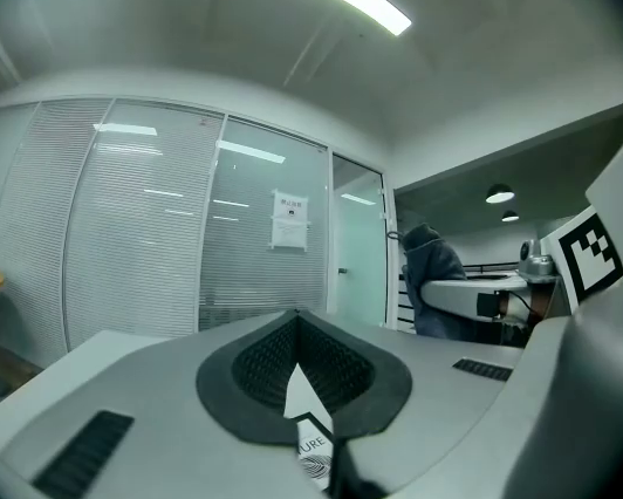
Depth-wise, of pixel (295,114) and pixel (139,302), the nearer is pixel (139,302).
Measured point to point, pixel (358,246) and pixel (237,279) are 184 cm apart.
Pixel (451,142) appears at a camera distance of 160 cm.
